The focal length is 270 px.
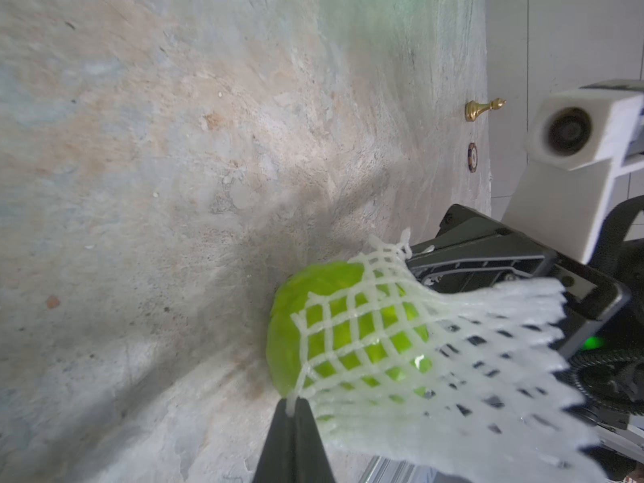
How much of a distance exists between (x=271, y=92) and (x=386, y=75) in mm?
132

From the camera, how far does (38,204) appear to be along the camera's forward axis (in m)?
0.069

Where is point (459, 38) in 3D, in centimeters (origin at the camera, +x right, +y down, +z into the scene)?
(16.9, -23.6, 37.0)

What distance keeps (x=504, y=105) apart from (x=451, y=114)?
0.825ft

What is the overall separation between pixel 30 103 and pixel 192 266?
0.065 m

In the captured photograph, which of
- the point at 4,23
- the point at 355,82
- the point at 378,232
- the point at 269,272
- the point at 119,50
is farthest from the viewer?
the point at 378,232

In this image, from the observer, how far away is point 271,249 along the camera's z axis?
137mm

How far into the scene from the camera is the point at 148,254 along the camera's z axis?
0.092 meters

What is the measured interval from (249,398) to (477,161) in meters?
0.456

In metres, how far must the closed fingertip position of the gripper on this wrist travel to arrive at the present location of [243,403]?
0.047

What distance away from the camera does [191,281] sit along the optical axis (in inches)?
4.11

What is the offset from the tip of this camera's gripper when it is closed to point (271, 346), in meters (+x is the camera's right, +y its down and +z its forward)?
(-0.014, -0.009, 0.028)

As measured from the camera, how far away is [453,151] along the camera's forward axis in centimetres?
36.2

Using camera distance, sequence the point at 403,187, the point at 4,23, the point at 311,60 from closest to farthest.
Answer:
the point at 4,23
the point at 311,60
the point at 403,187

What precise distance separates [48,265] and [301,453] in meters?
0.087

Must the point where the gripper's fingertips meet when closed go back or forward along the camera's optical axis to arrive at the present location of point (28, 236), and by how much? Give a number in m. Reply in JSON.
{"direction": "back", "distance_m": 0.025}

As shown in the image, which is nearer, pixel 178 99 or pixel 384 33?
pixel 178 99

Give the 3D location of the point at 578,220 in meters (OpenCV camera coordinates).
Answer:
(0.145, -0.011, 0.172)

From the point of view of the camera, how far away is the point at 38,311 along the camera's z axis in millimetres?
69

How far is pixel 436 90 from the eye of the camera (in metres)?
0.312

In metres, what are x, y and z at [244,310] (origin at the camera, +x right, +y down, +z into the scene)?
(-0.038, 0.031, 0.125)

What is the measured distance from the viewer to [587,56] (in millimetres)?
459

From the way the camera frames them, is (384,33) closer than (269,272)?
No

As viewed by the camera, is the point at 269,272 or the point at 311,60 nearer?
the point at 269,272

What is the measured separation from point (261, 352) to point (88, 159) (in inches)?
4.08

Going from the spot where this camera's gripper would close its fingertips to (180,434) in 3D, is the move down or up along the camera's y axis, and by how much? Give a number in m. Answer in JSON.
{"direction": "down", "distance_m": 0.019}

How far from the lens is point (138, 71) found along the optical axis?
9.0 cm
